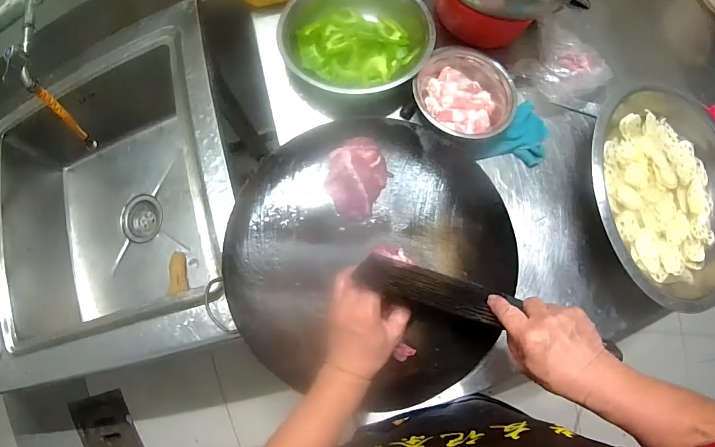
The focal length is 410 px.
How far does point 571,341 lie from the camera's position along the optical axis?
0.326 m

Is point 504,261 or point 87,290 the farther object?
point 87,290

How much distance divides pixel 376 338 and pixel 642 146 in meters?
0.528

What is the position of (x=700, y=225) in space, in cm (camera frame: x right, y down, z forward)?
(58.6, -0.5, 51.4)

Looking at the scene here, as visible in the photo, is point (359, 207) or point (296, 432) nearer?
point (296, 432)

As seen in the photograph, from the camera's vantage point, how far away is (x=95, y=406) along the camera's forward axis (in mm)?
1178

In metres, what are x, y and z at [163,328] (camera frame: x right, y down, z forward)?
(-0.278, 0.148, 0.523)

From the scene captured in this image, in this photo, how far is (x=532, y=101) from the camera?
1.924 ft

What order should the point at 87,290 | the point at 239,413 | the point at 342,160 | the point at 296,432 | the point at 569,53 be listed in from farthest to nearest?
1. the point at 239,413
2. the point at 87,290
3. the point at 569,53
4. the point at 342,160
5. the point at 296,432

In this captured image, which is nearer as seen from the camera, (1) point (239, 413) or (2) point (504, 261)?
(2) point (504, 261)

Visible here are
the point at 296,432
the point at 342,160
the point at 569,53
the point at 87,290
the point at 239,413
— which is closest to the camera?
the point at 296,432

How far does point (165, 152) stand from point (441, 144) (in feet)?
2.082

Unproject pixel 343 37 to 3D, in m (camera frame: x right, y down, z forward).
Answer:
(-0.021, -0.285, 0.581)

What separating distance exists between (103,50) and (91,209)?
0.376m

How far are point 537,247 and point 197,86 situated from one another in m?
0.577

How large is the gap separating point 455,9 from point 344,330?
506 millimetres

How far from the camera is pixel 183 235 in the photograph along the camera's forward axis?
817mm

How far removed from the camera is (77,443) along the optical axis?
3.714 ft

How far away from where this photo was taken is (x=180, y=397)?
1.207 metres

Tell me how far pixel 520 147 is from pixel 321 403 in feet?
1.450

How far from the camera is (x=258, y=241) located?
509 mm

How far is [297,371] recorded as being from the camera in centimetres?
47.2

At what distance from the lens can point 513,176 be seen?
0.570 meters
